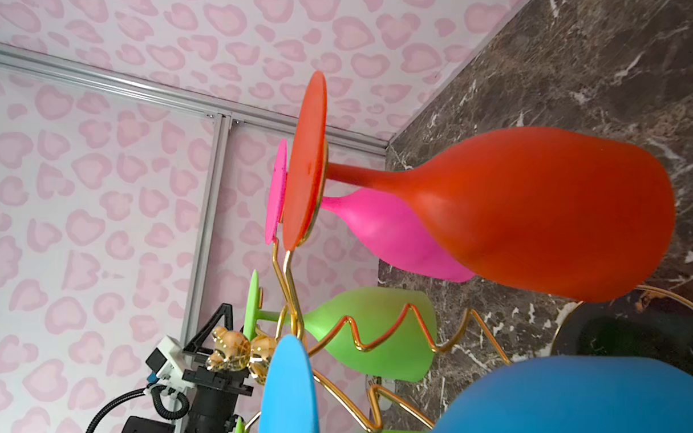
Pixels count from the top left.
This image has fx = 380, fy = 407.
**Tell me the distance between the camera and the spot at pixel (x=108, y=287). I need it in m.**
0.739

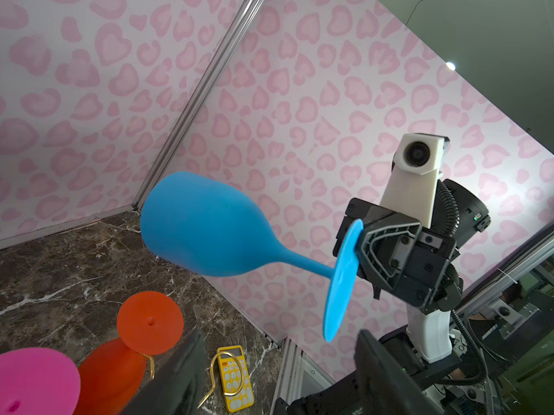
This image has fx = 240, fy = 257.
**Tell me the distance between the camera and the spot at pixel (x=358, y=165). I need it in m.**
0.726

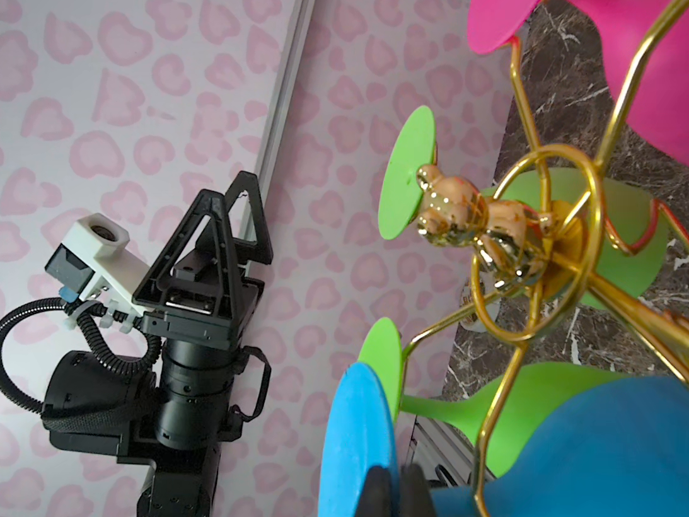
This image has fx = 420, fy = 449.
**Tell me the distance between the camera and the spot at pixel (x=273, y=49). I need it in m.**
0.712

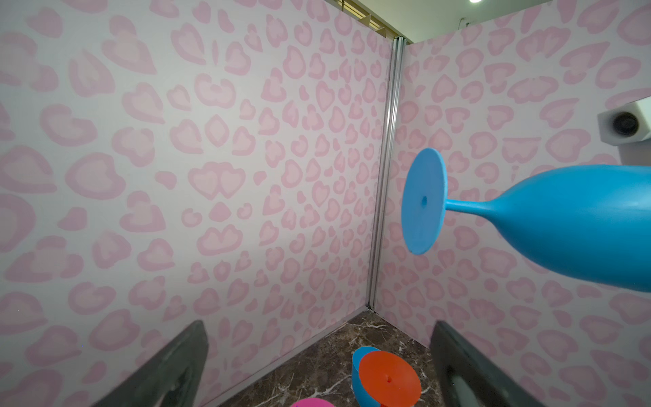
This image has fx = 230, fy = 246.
**Tell me the distance between the camera and the spot at pixel (x=310, y=28). I need it in m.**
0.592

